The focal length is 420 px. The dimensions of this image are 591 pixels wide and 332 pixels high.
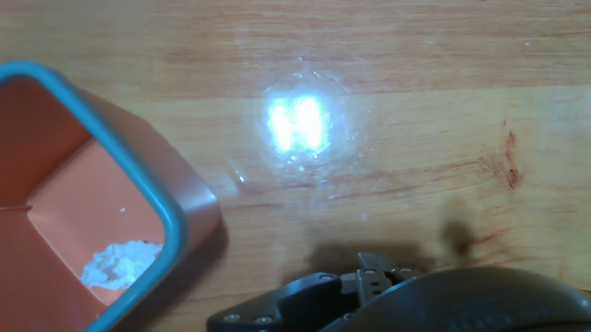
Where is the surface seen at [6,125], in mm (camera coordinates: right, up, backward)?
(-202, 29, -286)

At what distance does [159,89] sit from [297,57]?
13.3 centimetres

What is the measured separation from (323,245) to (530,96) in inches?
9.17

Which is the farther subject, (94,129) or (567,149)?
(567,149)

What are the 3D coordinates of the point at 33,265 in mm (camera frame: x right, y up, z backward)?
(-229, -84, -359)

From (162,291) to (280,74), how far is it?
231 millimetres

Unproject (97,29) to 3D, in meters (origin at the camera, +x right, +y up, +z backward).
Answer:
(-0.192, 0.130, -0.396)

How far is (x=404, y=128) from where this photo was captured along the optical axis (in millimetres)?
385

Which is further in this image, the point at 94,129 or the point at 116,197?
the point at 116,197

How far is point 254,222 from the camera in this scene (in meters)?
0.388

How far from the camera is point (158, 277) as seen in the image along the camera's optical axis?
0.242 meters

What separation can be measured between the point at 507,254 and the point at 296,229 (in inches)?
7.59

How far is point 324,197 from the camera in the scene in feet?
1.269

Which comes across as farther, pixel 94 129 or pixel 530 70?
pixel 530 70

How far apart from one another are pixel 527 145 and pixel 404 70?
0.428 feet

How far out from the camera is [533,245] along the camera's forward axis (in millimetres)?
381

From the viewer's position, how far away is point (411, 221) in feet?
1.260

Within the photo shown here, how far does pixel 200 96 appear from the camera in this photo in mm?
392

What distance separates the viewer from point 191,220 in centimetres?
27.7

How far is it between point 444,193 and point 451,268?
0.069 m

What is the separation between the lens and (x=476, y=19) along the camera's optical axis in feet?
1.262
